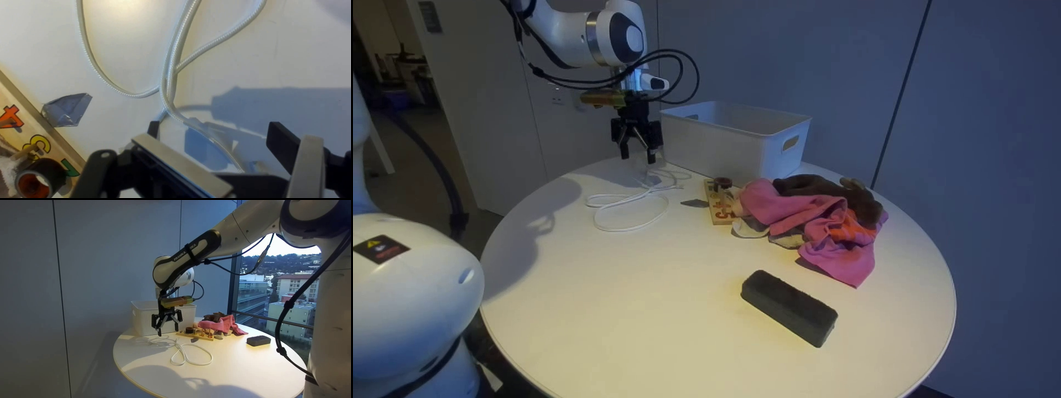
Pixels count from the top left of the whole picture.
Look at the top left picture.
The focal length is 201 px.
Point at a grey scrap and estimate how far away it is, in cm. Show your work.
Position in the image: (68, 110)
Edge pixels: (65, 95), (70, 126)
Size in pixels = √((70 − 65)² + (126 − 95)²) = 31 px
Actual size ≈ 3.9 cm
Depth = focal length × actual size / size in pixels = 201 × 3.9 / 31 = 25.3 cm
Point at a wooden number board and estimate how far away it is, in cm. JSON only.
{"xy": [24, 107], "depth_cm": 23.8}
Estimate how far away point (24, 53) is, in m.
0.232
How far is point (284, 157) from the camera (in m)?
0.139
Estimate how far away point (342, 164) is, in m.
0.111
